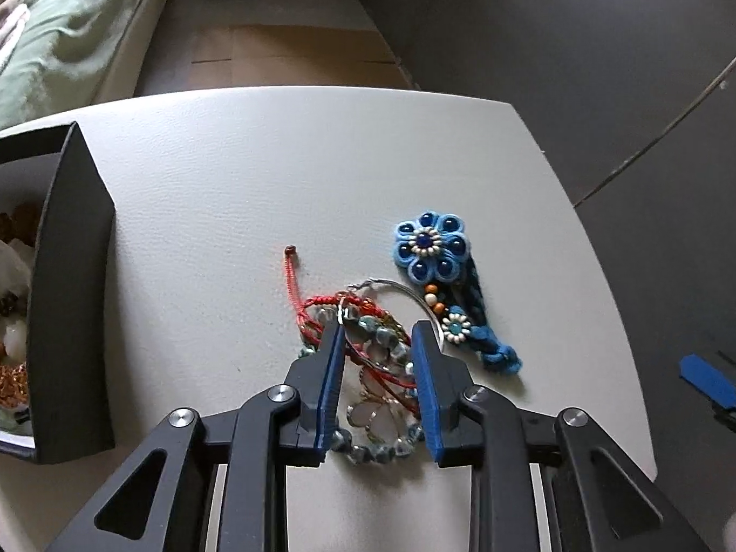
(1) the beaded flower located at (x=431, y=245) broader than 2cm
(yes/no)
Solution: Yes.
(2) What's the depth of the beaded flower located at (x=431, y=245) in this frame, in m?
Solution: 0.155
